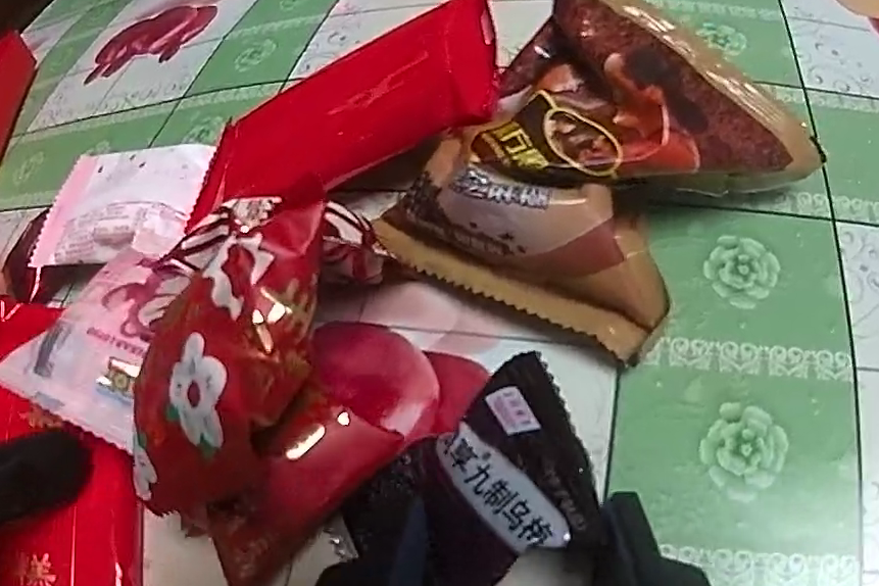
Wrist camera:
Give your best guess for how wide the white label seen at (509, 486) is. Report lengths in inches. 0.4 inches
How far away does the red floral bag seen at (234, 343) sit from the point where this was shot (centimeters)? 10.0 centimeters
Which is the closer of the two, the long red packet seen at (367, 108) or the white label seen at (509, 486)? The white label
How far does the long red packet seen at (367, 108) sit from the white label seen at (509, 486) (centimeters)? 10.9 centimeters
